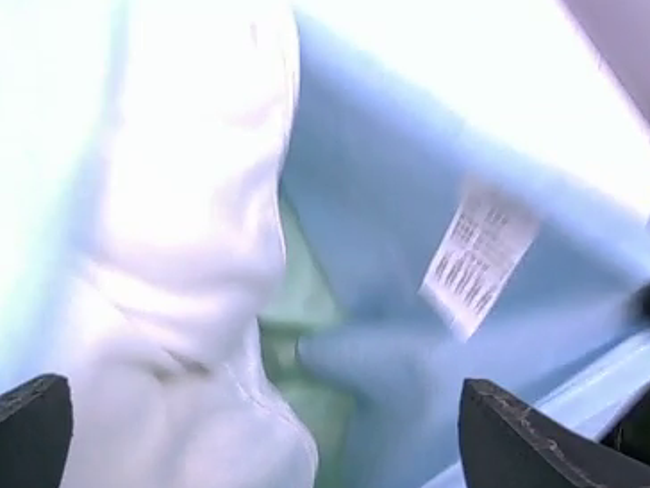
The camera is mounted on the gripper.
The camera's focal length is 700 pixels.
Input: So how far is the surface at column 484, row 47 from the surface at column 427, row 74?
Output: 6.2 cm
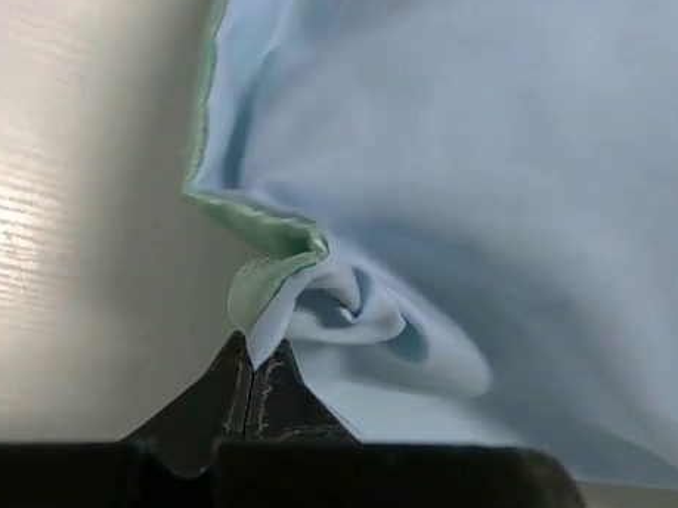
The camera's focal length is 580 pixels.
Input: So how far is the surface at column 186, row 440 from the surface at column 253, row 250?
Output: 18.2 cm
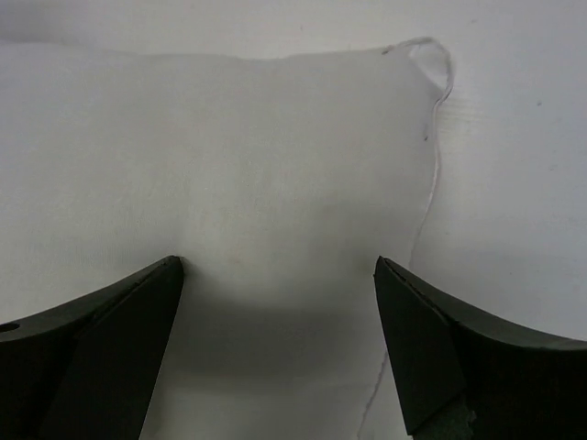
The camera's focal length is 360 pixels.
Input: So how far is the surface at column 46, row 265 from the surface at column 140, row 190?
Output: 5.1 cm
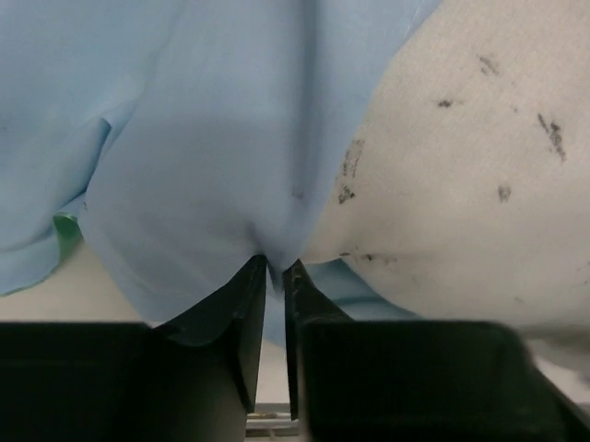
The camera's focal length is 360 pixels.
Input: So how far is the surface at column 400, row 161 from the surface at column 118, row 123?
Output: 12.5 cm
